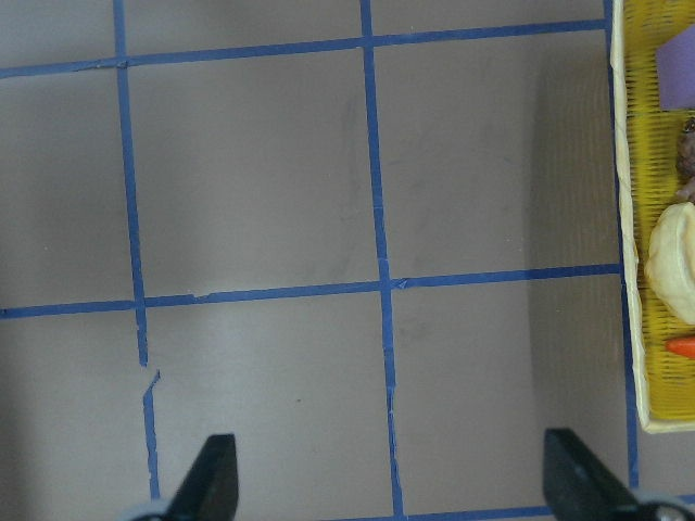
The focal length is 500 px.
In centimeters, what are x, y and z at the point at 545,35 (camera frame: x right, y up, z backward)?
(19.1, 22.0, -48.7)

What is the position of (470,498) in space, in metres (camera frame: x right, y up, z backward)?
(0.123, -0.238, -0.506)

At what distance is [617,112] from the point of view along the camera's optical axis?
0.431 meters

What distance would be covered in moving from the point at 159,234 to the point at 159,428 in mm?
194

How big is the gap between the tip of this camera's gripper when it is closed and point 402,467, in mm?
378

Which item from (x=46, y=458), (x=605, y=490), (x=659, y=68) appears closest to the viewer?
(x=605, y=490)

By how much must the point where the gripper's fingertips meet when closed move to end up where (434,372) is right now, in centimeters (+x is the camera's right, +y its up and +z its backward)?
(7.3, -5.2, -34.1)

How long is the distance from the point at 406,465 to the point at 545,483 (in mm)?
386

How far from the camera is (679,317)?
1.510 ft

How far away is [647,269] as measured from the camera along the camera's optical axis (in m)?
0.462

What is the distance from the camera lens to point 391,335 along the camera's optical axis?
0.501m

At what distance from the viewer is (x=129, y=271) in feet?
1.643

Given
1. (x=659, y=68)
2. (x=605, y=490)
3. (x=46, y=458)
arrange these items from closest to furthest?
(x=605, y=490), (x=659, y=68), (x=46, y=458)

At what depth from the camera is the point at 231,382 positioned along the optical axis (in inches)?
19.86

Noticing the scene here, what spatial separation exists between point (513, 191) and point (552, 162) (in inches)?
1.87

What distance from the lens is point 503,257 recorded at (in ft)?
1.628

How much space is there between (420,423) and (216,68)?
40.4 cm

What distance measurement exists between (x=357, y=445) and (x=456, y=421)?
102 mm

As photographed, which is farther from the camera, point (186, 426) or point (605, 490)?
point (186, 426)

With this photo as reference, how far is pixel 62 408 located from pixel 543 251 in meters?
0.506

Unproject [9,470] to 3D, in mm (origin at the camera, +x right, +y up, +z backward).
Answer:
(-347, -213, -511)

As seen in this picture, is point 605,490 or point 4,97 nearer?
point 605,490

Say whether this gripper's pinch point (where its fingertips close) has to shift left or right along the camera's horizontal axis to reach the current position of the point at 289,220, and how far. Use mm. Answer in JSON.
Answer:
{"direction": "left", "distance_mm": 71}

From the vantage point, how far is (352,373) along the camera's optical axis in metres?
0.503

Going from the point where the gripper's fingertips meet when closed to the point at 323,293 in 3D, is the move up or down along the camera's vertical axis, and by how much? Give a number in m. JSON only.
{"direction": "up", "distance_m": 0.027}

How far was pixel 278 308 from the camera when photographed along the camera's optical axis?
501 mm
